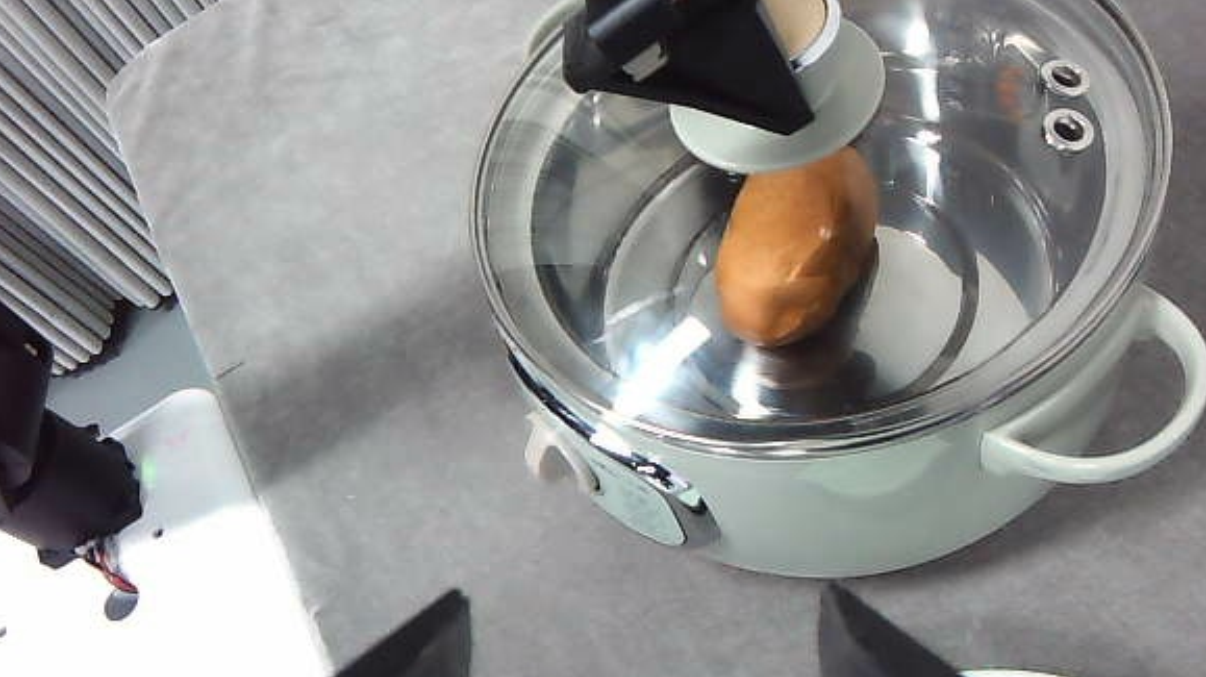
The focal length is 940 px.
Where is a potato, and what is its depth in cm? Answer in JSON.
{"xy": [796, 244], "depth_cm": 35.9}
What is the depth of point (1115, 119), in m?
0.318
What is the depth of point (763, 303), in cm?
36.6
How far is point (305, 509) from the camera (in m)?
0.480
